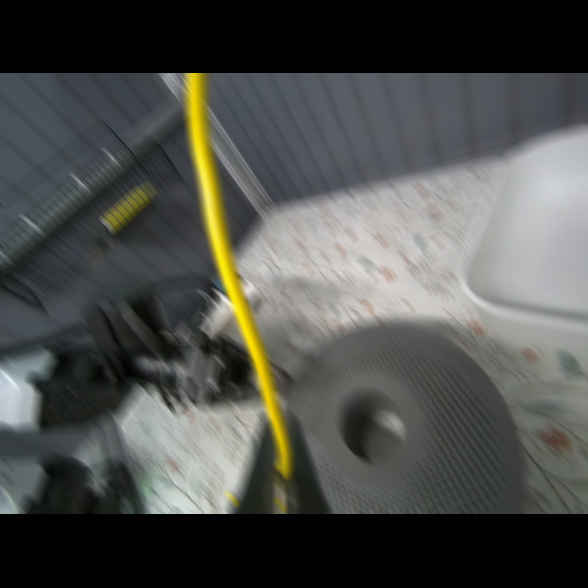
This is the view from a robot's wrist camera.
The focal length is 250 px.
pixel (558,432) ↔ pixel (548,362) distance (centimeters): 6
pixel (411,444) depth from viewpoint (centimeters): 20
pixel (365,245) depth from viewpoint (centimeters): 47
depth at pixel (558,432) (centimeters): 21
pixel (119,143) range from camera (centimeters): 57
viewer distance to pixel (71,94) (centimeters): 51
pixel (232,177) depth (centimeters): 80
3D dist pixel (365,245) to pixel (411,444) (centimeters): 34
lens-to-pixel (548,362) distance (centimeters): 24
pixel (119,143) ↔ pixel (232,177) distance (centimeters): 32
